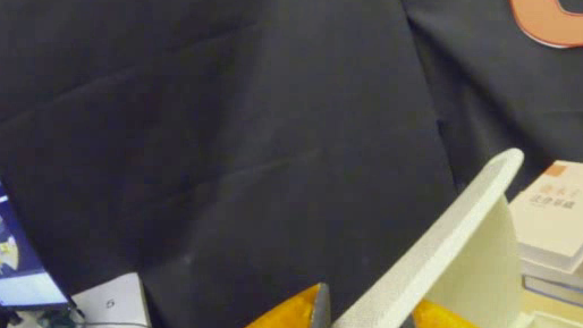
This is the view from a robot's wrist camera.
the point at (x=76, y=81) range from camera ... 73.7 cm.
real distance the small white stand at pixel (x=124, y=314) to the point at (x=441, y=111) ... 108.2 cm.
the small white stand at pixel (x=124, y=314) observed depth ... 77.7 cm.
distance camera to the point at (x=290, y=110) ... 89.6 cm.
